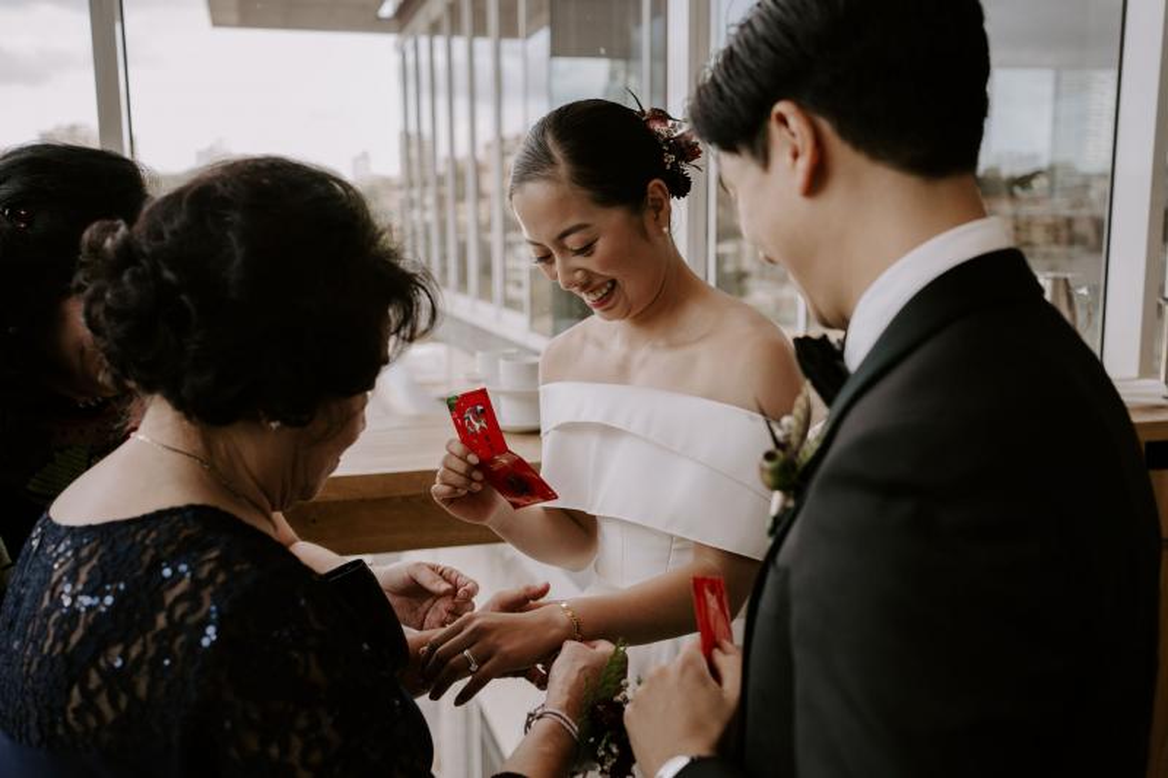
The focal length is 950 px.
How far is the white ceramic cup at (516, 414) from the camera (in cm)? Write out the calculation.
Opposite edges: (494, 406), (539, 406)
True span ~ 13.2 cm
Apparent span = 539 - 494 = 45 px
Distance from the camera = focal length * true span / apparent span = 950 * 13.2 / 45 = 278.7 cm
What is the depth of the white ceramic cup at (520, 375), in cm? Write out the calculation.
Opposite edges: (497, 372), (538, 372)
True span ~ 11.7 cm
Apparent span = 538 - 497 = 41 px
Distance from the camera = focal length * true span / apparent span = 950 * 11.7 / 41 = 271.1 cm
